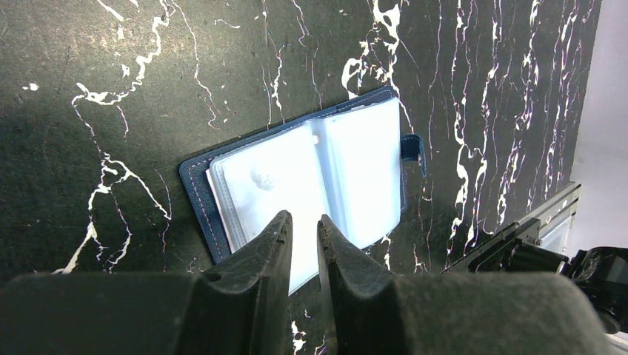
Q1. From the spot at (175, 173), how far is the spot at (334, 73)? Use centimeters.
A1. 11.3 centimeters.

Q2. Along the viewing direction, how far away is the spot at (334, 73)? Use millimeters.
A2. 200 millimeters.

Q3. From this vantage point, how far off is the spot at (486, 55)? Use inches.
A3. 12.1 inches.

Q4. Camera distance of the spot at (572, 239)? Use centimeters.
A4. 62.2 centimeters.

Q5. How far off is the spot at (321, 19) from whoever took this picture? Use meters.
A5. 0.187 meters.

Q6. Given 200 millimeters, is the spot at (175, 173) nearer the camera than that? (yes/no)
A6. Yes.

